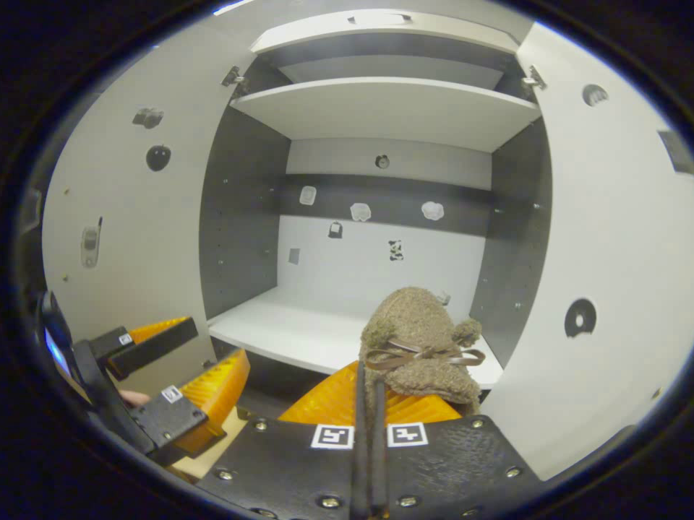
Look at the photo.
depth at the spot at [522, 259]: 26.2 cm
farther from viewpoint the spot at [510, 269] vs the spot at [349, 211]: the spot at [349, 211]
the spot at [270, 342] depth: 33.5 cm
